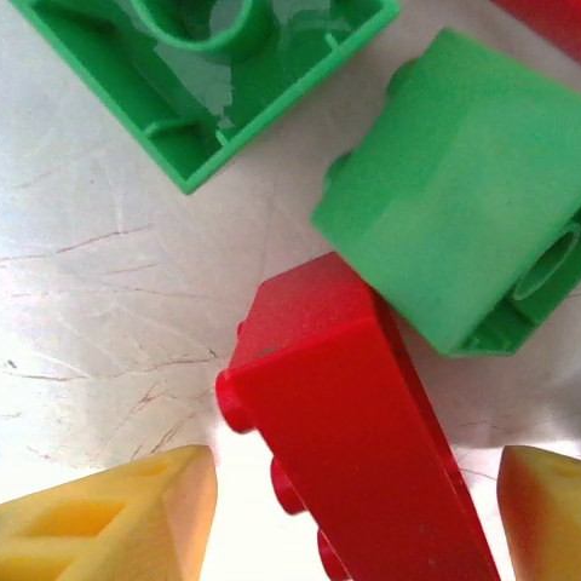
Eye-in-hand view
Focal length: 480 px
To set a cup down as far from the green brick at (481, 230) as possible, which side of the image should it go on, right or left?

Left

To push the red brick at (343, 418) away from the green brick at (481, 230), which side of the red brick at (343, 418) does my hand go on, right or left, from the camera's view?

Right

